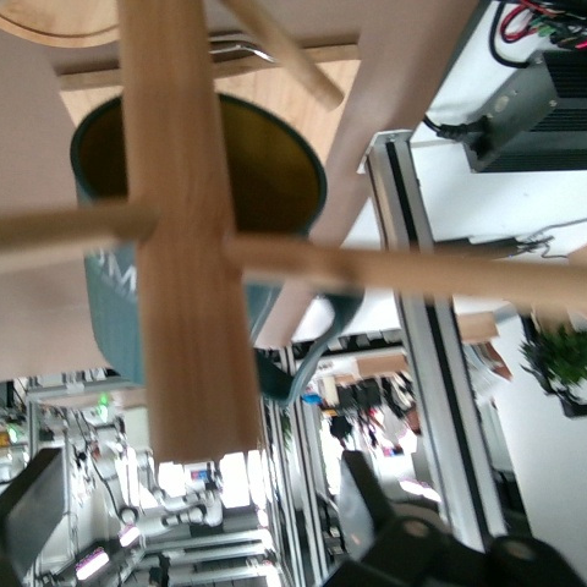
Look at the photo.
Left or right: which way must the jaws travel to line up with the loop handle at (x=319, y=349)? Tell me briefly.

The loop handle at (x=319, y=349) lies to the gripper's right.

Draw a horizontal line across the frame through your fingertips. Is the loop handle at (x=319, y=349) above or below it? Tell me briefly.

The loop handle at (x=319, y=349) appears above the fingertips in the frame.

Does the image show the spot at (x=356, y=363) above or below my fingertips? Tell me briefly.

In the image, the spot at (x=356, y=363) is above the fingertips.

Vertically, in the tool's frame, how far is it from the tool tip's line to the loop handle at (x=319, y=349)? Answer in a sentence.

From the hand camera's perspective, the loop handle at (x=319, y=349) is offset from the gripper centerline by 4.0 cm up.

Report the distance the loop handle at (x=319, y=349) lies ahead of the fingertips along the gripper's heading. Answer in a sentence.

The forward distance from the fingertips along the approach axis to the loop handle at (x=319, y=349) is 2.5 cm.

